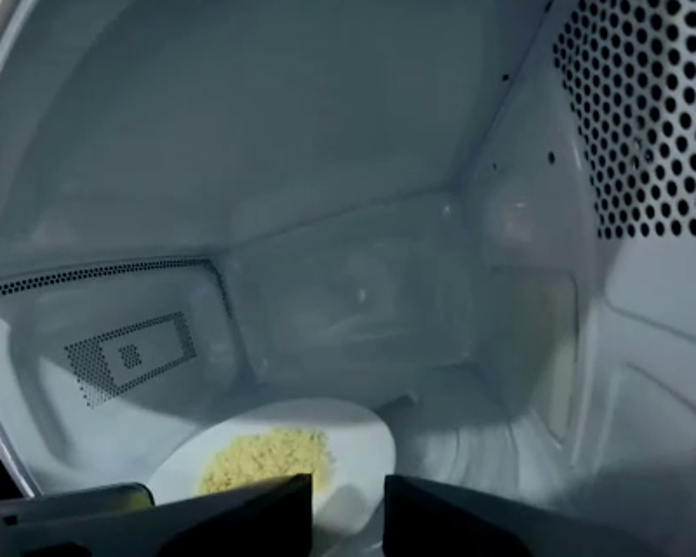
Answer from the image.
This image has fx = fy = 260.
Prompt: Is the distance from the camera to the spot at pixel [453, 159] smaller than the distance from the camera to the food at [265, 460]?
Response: no

